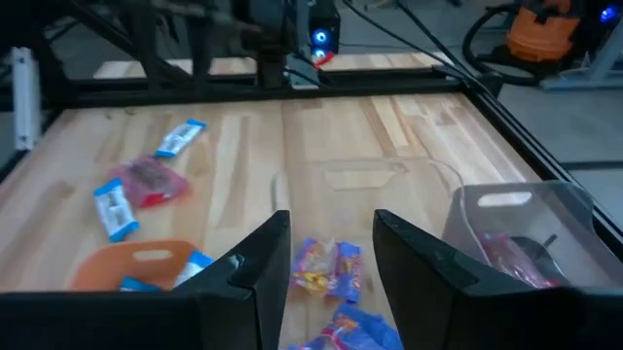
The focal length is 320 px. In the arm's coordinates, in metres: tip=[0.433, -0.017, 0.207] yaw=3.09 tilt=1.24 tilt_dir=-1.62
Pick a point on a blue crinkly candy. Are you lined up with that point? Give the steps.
Blue crinkly candy: at (120, 223)
Where the gripper would land if it went straight down: below the image
Error right in the image ~ -0.224 m
Error up in the image ~ 0.161 m
Image right, in the arm's axes = (cos(yaw), sin(yaw)) = (cos(3.09), sin(3.09)) = (-0.999, 0.052)
Image up, in the arm's axes = (-sin(yaw), cos(yaw)) = (-0.052, -0.999)
Move = error right * image right + error up * image up = -0.224 * (-0.999, 0.052) + 0.161 * (-0.052, -0.999) = (0.215, -0.172) m
Goal = tip + move = (0.433, -0.017) + (0.215, -0.172) = (0.648, -0.189) m
Distance to move = sqrt(0.215**2 + (-0.172)**2) = 0.275 m
Lined up (within 0.02 m)? 0.275 >= 0.02, so no
